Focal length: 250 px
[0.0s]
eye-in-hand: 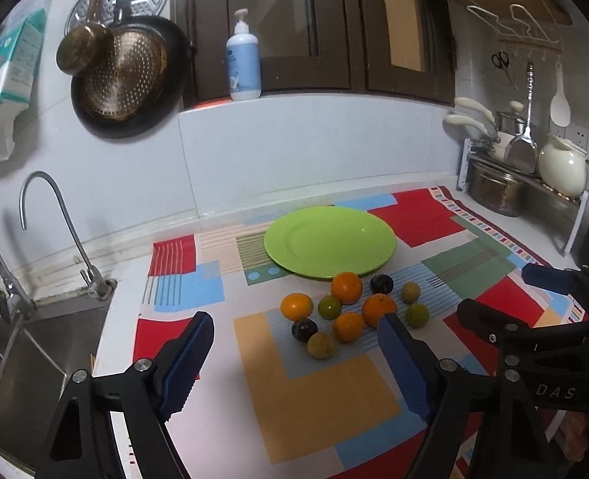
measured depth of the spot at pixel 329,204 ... 52 cm
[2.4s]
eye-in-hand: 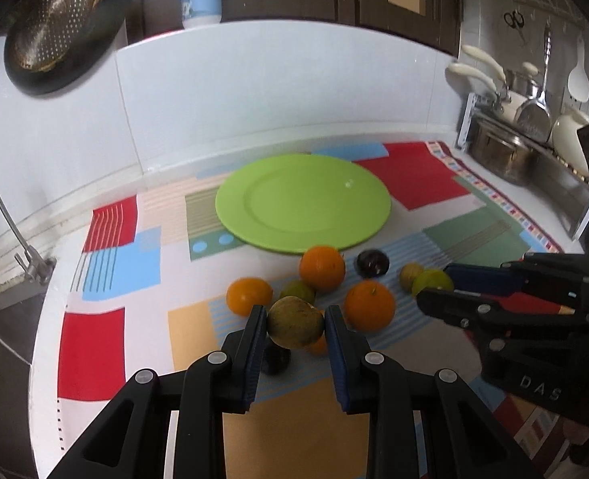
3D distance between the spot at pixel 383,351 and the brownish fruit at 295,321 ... 11 cm
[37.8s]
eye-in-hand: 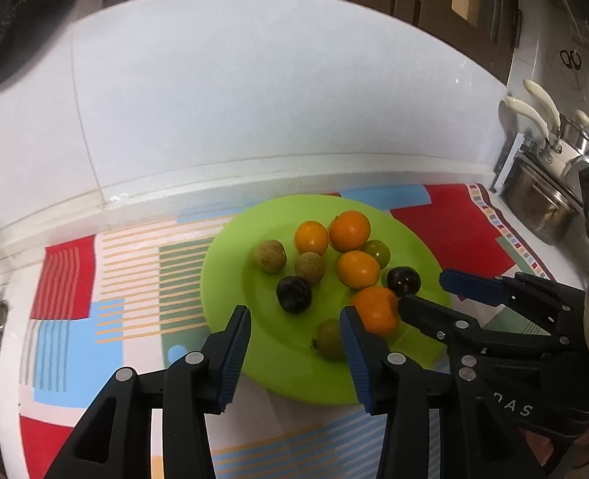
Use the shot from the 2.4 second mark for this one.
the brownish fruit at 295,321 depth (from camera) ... 11 cm
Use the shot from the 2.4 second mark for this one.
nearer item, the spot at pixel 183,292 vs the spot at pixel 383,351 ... The spot at pixel 383,351
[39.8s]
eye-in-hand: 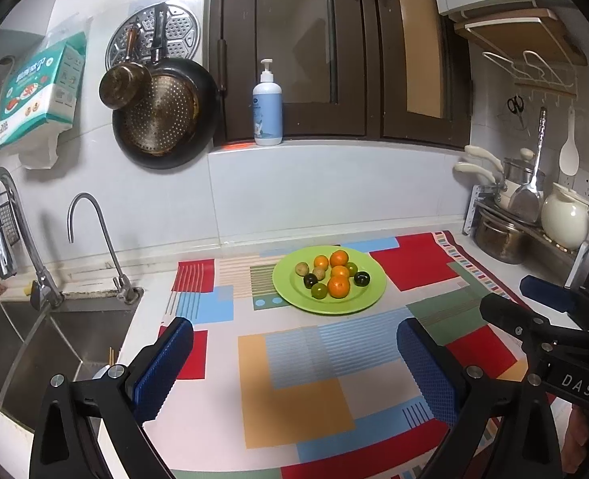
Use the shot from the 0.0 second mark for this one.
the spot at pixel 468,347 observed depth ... 22 cm
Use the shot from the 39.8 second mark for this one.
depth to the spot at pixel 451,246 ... 59 cm
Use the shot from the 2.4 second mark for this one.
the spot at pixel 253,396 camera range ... 7 cm
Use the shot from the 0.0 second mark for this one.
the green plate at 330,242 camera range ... 42 cm
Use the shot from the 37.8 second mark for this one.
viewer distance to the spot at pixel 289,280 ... 18 cm
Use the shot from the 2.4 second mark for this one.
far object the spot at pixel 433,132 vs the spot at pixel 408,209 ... The spot at pixel 433,132
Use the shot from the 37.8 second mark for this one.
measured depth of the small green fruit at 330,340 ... 15 cm
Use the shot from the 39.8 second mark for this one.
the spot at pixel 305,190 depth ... 53 cm
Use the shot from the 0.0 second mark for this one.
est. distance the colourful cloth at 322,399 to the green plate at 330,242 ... 27 cm
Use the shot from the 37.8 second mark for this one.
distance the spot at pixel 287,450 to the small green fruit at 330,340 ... 8 cm
